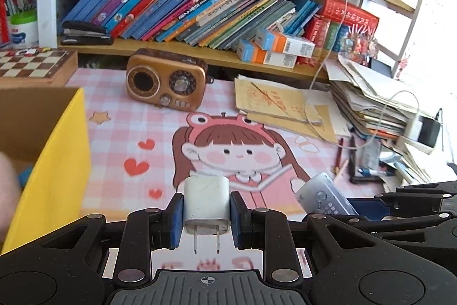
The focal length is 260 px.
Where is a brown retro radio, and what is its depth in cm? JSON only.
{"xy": [166, 80], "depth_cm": 42.4}
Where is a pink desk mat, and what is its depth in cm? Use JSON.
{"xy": [138, 138], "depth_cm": 38.0}
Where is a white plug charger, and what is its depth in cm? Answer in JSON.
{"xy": [207, 202], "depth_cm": 12.3}
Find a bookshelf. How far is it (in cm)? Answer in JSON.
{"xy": [194, 5], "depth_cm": 56.2}
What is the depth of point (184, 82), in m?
0.41
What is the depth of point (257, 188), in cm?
34.7
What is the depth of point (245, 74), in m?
0.63
